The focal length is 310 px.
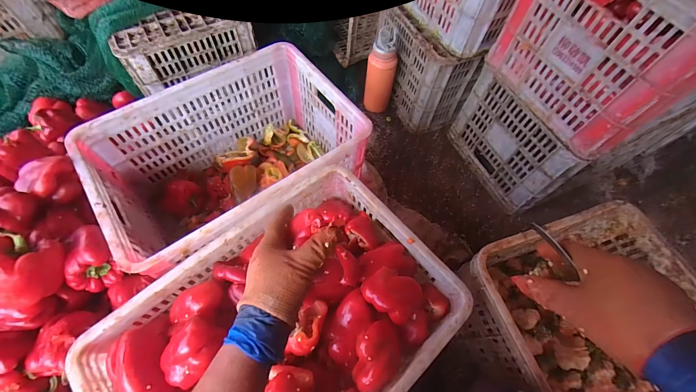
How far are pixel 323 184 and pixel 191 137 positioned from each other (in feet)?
1.33

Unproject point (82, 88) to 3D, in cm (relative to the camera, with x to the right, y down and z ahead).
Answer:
(-77.4, -31.4, 88.9)

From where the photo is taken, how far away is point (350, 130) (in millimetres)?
711

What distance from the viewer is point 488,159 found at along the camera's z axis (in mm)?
871

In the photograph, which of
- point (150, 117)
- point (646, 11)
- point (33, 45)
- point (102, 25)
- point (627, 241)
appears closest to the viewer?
point (646, 11)

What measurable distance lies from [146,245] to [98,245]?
4.52 inches

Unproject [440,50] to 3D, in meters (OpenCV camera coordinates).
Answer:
(0.237, -0.371, 0.783)

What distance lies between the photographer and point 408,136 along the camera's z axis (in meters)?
0.98

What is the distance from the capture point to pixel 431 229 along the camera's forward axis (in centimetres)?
83.6

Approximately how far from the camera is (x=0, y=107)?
84.3cm

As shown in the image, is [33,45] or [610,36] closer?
[610,36]

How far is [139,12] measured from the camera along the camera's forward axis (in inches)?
30.31

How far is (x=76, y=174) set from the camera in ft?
1.80

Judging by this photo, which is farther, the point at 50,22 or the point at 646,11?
the point at 50,22

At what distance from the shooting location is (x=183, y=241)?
502mm

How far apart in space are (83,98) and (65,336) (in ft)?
2.42

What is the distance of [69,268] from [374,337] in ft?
1.62

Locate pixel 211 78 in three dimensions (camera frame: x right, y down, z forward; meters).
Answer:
(-0.309, -0.267, 0.693)

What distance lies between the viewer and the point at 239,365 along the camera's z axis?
0.26m

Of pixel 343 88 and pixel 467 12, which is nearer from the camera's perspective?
pixel 467 12

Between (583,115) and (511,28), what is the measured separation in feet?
0.77

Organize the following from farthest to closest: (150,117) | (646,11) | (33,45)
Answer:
(33,45) > (150,117) > (646,11)

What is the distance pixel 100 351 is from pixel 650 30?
948 mm
